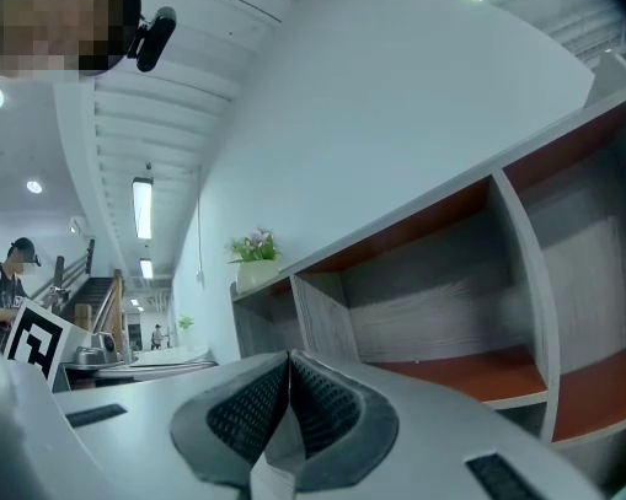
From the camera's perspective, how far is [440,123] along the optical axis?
26.7 centimetres

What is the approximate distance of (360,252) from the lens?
291mm

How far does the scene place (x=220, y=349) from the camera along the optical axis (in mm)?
969

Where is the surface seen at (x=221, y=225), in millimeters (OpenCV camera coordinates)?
(-523, -149, 995)

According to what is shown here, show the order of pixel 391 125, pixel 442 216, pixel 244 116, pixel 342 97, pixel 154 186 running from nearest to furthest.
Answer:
pixel 442 216 < pixel 391 125 < pixel 342 97 < pixel 244 116 < pixel 154 186

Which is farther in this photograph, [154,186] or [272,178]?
[154,186]

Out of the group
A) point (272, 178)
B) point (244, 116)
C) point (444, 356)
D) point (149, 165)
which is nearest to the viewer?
point (444, 356)

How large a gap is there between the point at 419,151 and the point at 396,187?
3.10 inches

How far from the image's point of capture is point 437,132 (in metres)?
0.274

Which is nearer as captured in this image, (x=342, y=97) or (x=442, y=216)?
(x=442, y=216)

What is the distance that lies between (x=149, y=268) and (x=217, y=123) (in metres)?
3.036

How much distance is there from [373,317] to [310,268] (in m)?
0.162

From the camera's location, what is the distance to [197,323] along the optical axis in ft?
4.689

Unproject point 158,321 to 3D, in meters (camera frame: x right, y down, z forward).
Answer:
(-3.476, 1.587, 3.172)

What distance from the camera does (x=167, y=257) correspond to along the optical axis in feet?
10.106

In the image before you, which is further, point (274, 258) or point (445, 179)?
point (274, 258)

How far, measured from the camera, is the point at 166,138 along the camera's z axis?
1.266 m

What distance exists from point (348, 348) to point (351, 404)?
0.317m

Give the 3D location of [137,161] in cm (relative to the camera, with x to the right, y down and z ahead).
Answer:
(-171.7, -93.1, 129.4)

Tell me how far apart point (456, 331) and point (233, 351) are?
3.181 feet

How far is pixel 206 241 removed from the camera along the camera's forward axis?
1.252 meters

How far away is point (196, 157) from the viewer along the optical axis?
5.195 ft

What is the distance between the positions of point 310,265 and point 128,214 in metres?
2.897
